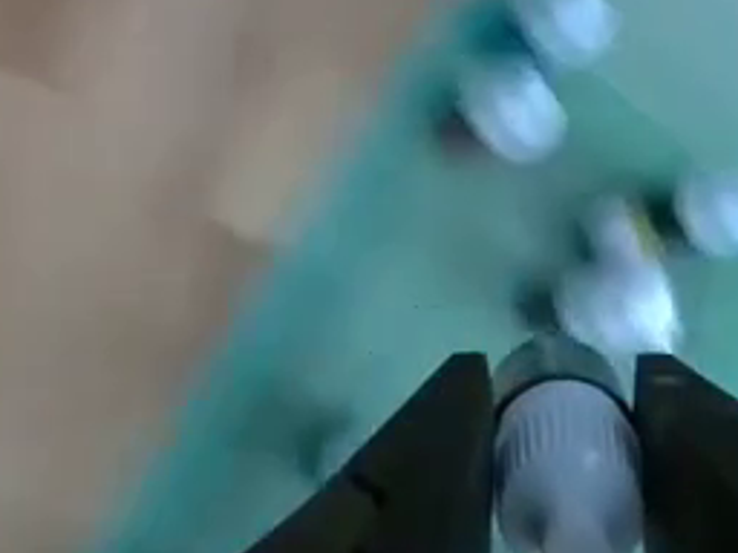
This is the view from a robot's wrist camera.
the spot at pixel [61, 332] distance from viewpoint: 0.23 metres
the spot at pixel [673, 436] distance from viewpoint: 0.08 metres
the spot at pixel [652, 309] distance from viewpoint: 0.25 metres
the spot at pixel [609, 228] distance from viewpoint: 0.26 metres
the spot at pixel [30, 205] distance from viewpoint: 0.23 metres
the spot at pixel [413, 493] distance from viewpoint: 0.07 metres
